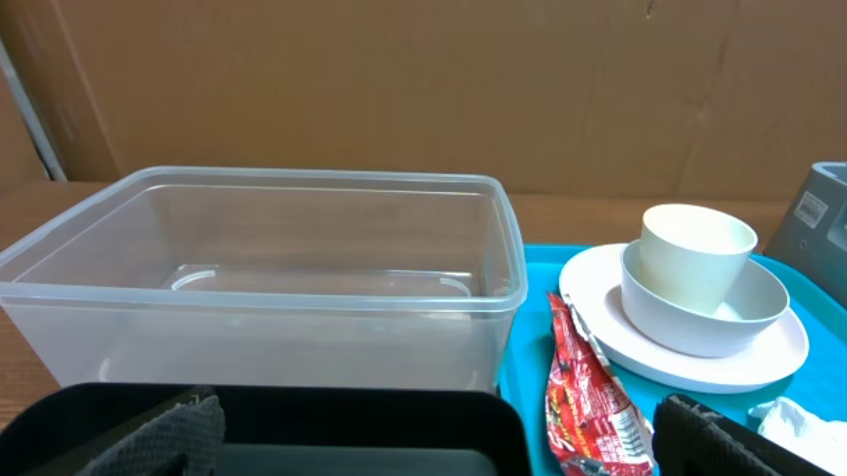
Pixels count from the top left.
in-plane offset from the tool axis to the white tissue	8 inches to the right, 5 inches down.
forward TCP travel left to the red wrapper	5 inches.
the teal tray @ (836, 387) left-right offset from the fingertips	11 inches to the right.
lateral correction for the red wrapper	4 inches to the right.
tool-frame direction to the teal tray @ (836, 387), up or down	Down.
